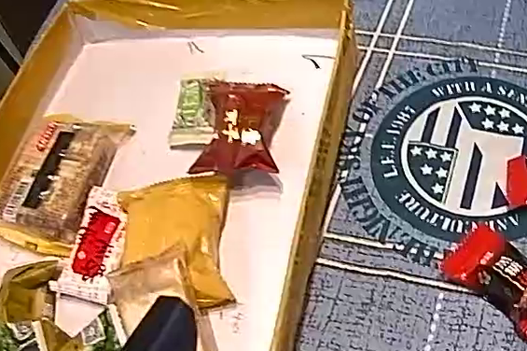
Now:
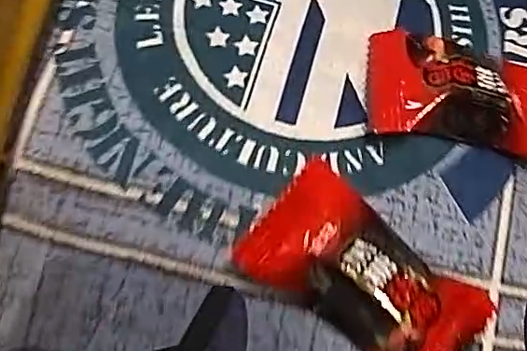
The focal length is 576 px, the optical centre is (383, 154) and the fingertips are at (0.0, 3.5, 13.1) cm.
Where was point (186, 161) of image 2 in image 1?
[414, 229]
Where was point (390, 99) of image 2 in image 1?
[518, 190]
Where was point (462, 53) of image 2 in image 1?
out of view
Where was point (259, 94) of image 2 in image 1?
[450, 195]
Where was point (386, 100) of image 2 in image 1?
[516, 191]
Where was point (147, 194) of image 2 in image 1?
[396, 246]
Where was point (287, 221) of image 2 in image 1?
[468, 254]
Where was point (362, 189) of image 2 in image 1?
[507, 237]
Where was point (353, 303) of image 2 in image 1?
[502, 288]
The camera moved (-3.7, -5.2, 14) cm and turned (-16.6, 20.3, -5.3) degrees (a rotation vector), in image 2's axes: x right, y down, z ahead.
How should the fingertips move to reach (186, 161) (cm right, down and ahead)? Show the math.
Match in image 1: (414, 229)
Lens distortion: small
Without the rotation = (414, 229) rotated by (16.6, -20.3, 5.3) degrees = (203, 52)
Parallax in y = 52 - 161 = -109 px
Pixels from centre = 52 - 154 = -102 px
Depth = (focal length * move down - pixels from centre * move ahead) / parallax = (576 * (-5.2) - (-102) * 14) / (-109) = (-2995.2 - (-1428)) / (-109) = -1567.2 / (-109) = 14.4 cm
Right of the camera: about -5.2 cm
Down from the camera: about 0.2 cm
Offset = (right, down, depth) - fingertips = (-5.2, 0.2, 14.4) - (0.0, 3.5, 13.1) = (-5.2, -3.3, 1.3) cm
Between the fingers? no
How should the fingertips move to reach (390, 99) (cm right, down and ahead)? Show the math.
Match in image 1: (518, 190)
Lens distortion: small
Without the rotation = (518, 190) rotated by (16.6, -20.3, 5.3) degrees = (315, 23)
Parallax in y = 23 - 99 = -76 px
Pixels from centre = 23 - 154 = -131 px
Depth = (focal length * move down - pixels from centre * move ahead) / parallax = (576 * (-5.2) - (-131) * 14) / (-76) = (-2995.2 - (-1834)) / (-76) = -1161.2 / (-76) = 15.3 cm
Right of the camera = (x - centre x) * depth / focal length = (390 - 383) * 15.3 / 576 = 0.2 cm
Down from the camera = (y - centre y) * depth / focal length = (99 - 154) * 15.3 / 576 = -1.5 cm
Offset = (right, down, depth) - fingertips = (0.2, -1.5, 15.3) - (0.0, 3.5, 13.1) = (0.2, -5.0, 2.2) cm
Between the fingers? no
